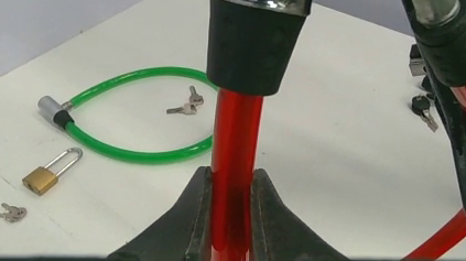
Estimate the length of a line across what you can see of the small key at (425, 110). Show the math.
True span ≈ 4.5 cm
Edges: (413, 97), (437, 122)
Apparent span = sqrt((437 - 413)^2 + (122 - 97)^2) = 35 px
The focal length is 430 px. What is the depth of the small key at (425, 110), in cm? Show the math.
Depth = focal length * true span / apparent span = 430 * 4.5 / 35 = 55.3 cm
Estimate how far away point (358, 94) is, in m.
0.61
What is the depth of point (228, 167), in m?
0.12
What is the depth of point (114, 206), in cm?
47.0
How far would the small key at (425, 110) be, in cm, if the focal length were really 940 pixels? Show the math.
Depth = focal length * true span / apparent span = 940 * 4.5 / 35 = 120.9 cm
